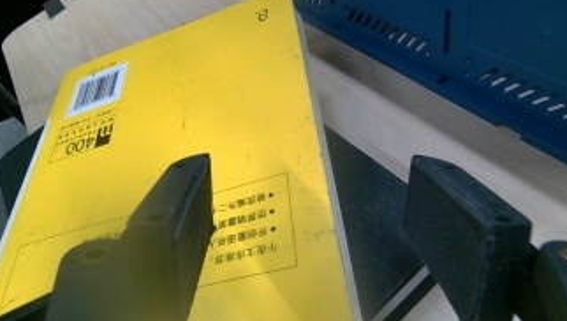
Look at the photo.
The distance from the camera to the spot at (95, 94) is 20.0 cm.
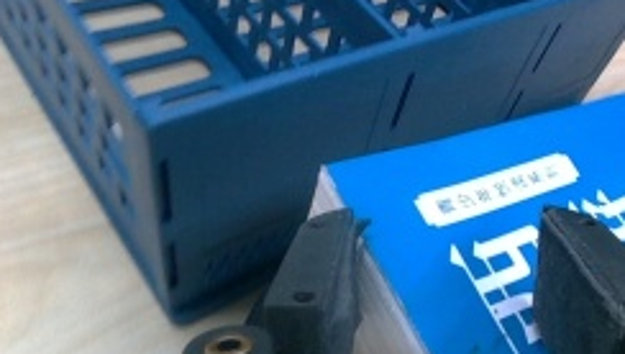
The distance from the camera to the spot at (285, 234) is 20.8 cm.
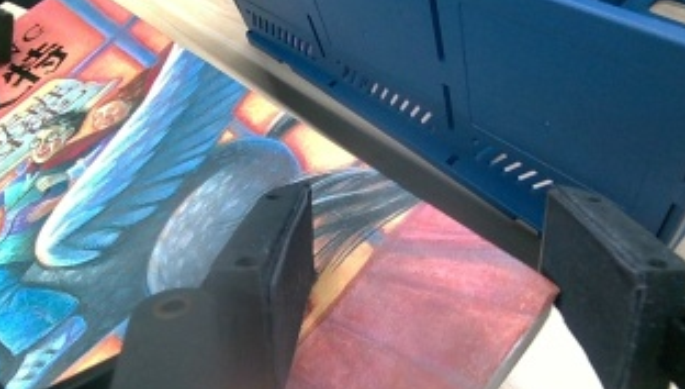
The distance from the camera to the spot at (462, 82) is 15.9 cm.
